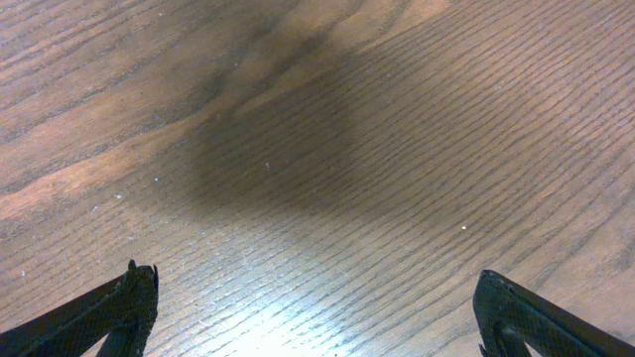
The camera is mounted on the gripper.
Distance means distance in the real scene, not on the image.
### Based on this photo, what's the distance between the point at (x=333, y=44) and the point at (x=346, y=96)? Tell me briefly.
Just about 3.2 cm.

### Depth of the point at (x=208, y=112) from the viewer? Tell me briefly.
Depth: 17.6 cm.

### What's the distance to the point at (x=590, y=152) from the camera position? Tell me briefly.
18.5 cm or so.

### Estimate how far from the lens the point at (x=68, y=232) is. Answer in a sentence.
That's 16.7 cm.

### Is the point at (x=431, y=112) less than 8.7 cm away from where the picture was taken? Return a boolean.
False

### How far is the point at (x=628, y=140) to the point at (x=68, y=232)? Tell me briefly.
Roughly 31.7 cm.

